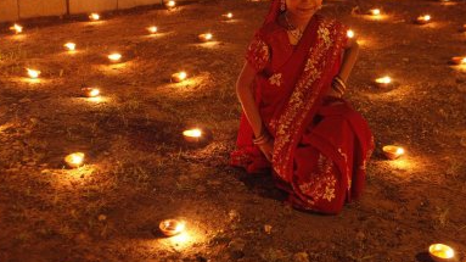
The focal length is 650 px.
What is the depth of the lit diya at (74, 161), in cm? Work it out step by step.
Opposite edges: (64, 159), (85, 159)
Physical size ≈ 14.2 cm
Size in pixels = 85 - 64 = 21 px
Depth = focal length * physical size / size in pixels = 650 * 14.2 / 21 = 439.5 cm
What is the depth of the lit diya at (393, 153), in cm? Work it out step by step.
Opposite edges: (382, 152), (405, 152)
Physical size ≈ 16.0 cm
Size in pixels = 405 - 382 = 23 px
Depth = focal length * physical size / size in pixels = 650 * 16.0 / 23 = 452.2 cm
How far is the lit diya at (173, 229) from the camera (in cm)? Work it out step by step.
Opposite edges: (158, 227), (185, 227)
Physical size ≈ 14.6 cm
Size in pixels = 185 - 158 = 27 px
Depth = focal length * physical size / size in pixels = 650 * 14.6 / 27 = 351.5 cm
